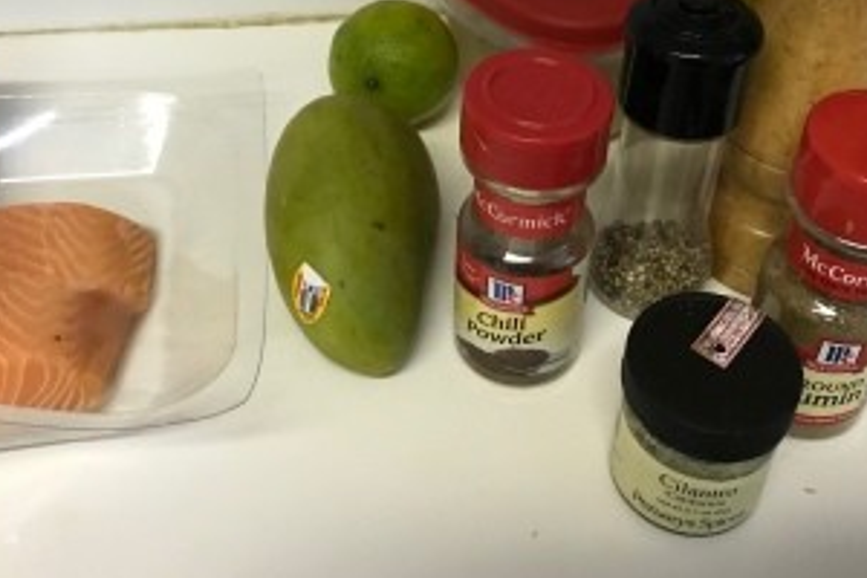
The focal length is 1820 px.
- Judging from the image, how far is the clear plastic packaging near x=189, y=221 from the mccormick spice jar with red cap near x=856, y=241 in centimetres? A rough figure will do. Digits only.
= 23
